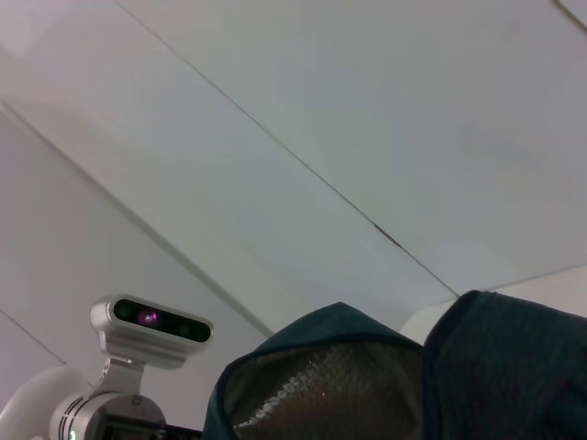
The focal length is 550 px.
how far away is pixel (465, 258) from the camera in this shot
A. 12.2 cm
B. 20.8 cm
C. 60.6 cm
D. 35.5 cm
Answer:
C.
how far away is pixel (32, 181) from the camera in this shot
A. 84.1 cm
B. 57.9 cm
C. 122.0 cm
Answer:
C.
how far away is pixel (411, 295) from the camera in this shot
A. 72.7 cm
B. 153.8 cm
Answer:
A.
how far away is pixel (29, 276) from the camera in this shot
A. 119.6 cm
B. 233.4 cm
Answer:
A.
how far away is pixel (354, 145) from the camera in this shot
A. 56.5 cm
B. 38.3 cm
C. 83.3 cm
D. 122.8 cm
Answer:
A.
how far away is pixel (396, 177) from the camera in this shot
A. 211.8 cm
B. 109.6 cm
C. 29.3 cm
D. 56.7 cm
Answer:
D.
